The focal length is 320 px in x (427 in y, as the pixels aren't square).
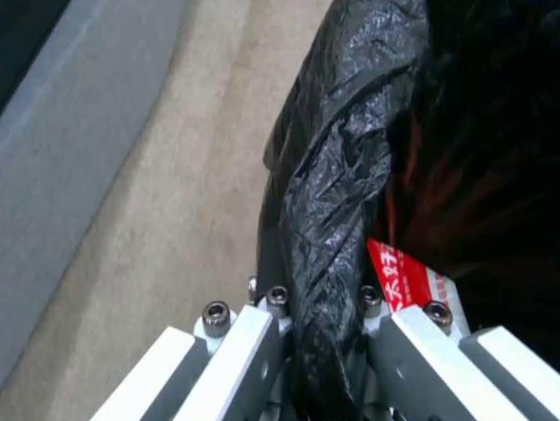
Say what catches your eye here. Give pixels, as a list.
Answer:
- crinkly black bag [341, 162]
- red-white snack bag [408, 279]

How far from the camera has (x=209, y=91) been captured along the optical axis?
1.988 feet

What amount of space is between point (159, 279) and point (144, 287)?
0.02m

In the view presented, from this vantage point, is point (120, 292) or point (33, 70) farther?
point (120, 292)

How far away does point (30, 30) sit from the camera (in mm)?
337

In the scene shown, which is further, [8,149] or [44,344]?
[44,344]

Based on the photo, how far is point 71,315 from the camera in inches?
17.40

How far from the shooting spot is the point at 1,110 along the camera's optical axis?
0.32 metres

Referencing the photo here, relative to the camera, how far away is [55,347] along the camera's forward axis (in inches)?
16.73

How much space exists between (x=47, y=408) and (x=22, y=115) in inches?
10.80

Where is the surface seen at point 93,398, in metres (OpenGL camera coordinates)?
(-0.241, -0.182, -0.400)

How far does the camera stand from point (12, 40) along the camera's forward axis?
31.6 centimetres

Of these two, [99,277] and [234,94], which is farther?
[234,94]

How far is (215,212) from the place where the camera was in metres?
0.50

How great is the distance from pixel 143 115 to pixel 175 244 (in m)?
0.20

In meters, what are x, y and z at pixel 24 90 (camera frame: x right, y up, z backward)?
(-0.280, 0.098, -0.342)

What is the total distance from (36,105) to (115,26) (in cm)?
15.6

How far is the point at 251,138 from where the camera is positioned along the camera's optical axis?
55.9cm
